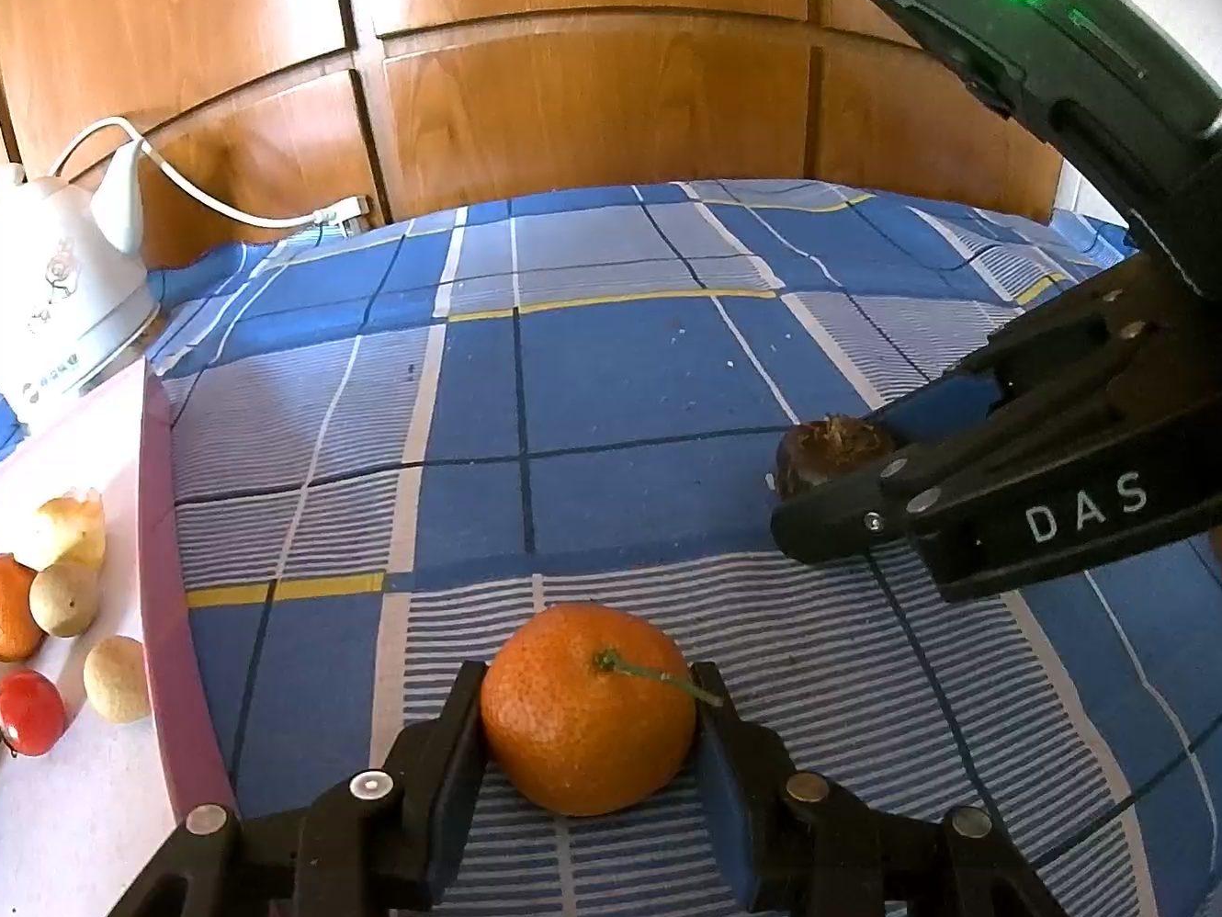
Distance of the orange tangerine at column 589, row 707 relative to the pink-rimmed white tray at column 160, row 535, in cm?
Approx. 15.0 centimeters.
Need depth of the orange tangerine from the camera. Use cm.
Approx. 8.9 centimeters.
I'm about to grab the orange tangerine. How wide is it, in cm?
Approx. 3.7 centimeters.
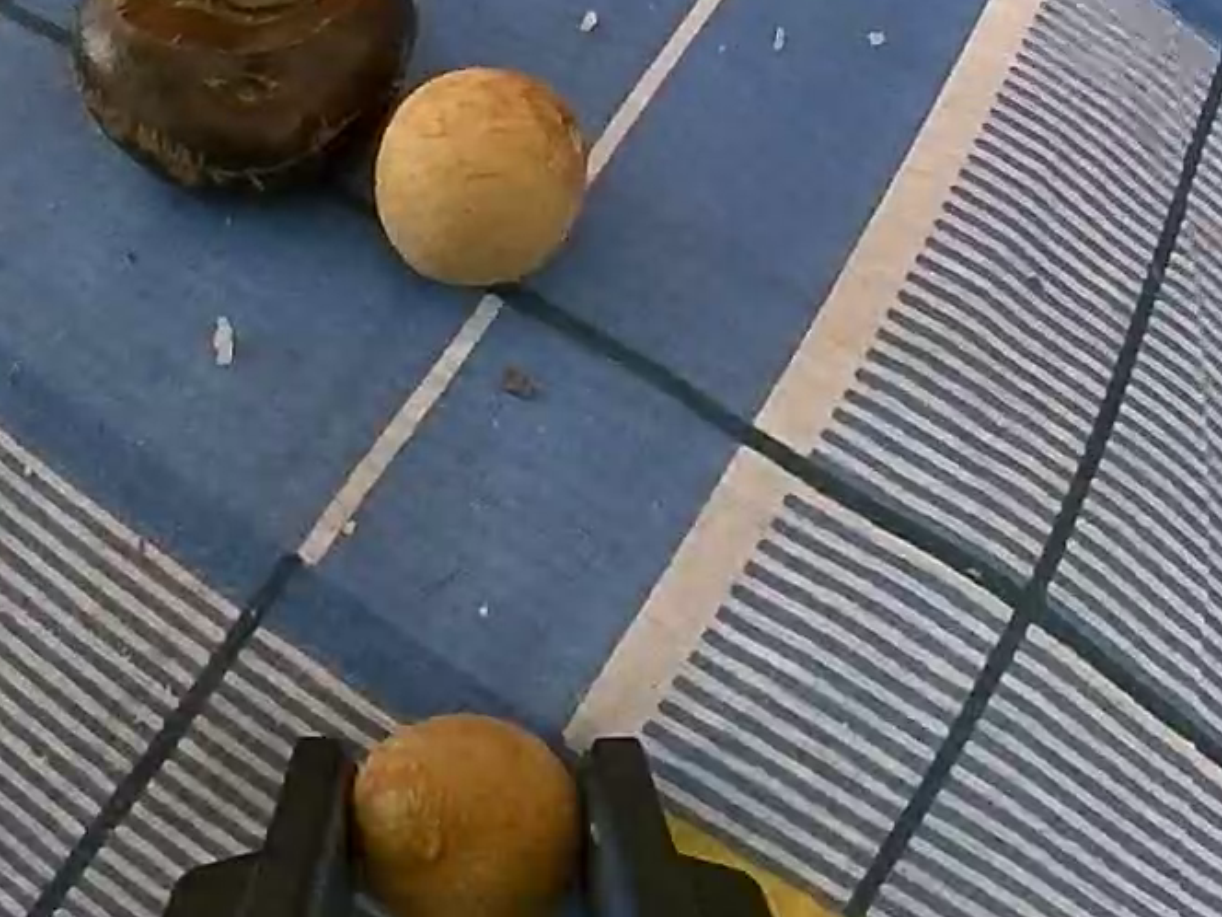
Distance of the small tan round fruit at column 468, row 803 relative to the tan ball at column 483, row 175, in cm?
Approx. 6.8 centimeters.
Need depth of the cloth from the camera. Use cm.
Approx. 13.5 centimeters.
I'm about to grab the tan ball. How wide is it, in cm?
Approx. 2.5 centimeters.
